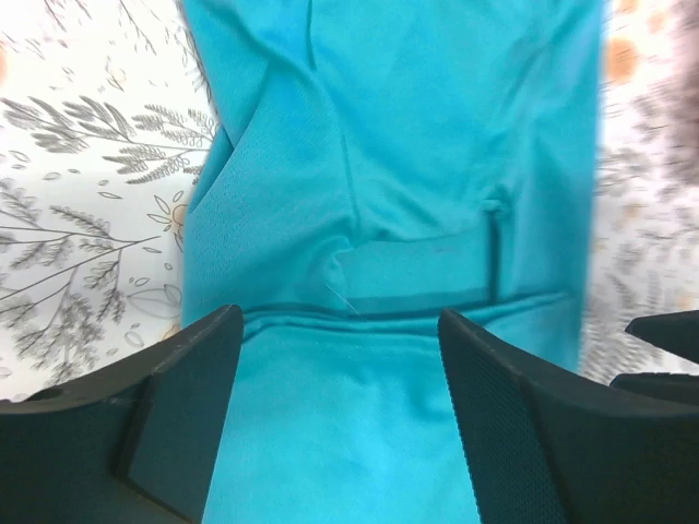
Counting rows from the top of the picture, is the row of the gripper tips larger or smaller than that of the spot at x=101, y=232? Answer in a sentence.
The row number is larger for the gripper tips.

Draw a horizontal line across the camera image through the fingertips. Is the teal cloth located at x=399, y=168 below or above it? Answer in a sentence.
The teal cloth located at x=399, y=168 appears above the fingertips in the camera image.

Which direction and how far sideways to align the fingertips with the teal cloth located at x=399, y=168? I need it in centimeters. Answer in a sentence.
Relative to the jaws, the side-to-side position of the teal cloth is 3.0 cm right.

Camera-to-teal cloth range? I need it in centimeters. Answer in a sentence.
The distance from the camera to the teal cloth is 21.6 cm.

